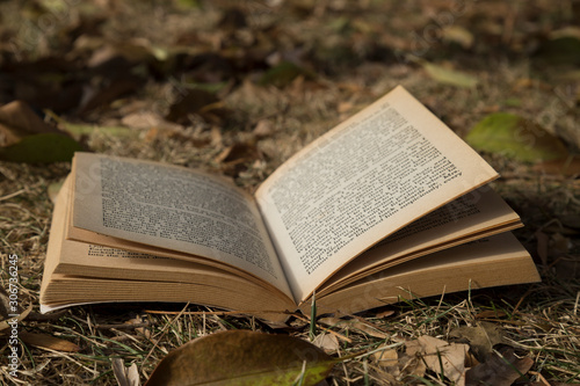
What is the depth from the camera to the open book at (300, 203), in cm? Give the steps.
Opposite edges: (40, 303), (520, 218)
Physical size across the line of sight ≈ 22.3 cm
Apparent size = √((520 - 40)² + (303 - 218)²) = 487 px
Focal length ≈ 910 px
Depth = focal length · physical size / apparent size = 910 · 22.3 / 487 = 41.7 cm
